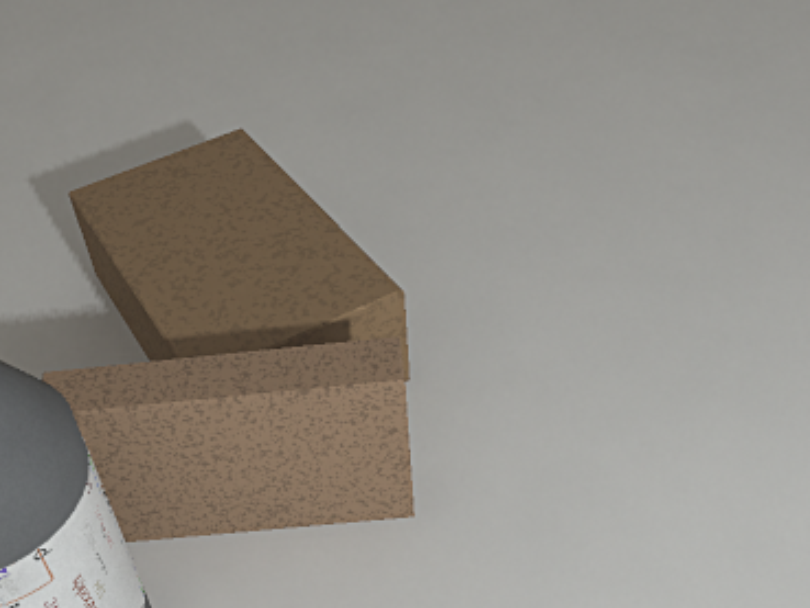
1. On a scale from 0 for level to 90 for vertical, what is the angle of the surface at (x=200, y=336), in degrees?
roughly 0°
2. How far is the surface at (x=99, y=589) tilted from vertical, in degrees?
roughly 0°
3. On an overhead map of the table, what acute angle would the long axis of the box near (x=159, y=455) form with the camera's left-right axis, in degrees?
roughly 5°
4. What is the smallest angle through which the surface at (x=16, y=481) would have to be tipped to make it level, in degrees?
roughly 60°
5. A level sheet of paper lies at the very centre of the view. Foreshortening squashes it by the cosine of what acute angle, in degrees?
roughly 50°
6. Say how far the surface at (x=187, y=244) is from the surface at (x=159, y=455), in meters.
roughly 0.10 m
